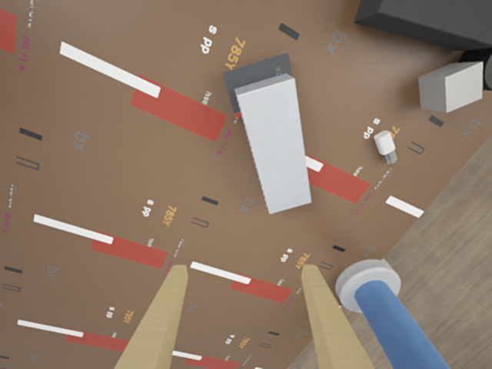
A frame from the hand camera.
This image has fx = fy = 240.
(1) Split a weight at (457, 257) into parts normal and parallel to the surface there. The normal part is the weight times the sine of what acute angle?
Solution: Around 0 degrees
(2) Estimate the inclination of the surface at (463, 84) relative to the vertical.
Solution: Around 90 degrees
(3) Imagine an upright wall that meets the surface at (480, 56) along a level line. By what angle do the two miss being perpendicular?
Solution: Around 90 degrees
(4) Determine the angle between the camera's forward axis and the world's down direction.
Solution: Around 25 degrees
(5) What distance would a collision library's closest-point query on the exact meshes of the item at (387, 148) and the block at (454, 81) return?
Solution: Around 4 centimetres
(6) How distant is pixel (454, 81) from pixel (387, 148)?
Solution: Around 8 centimetres
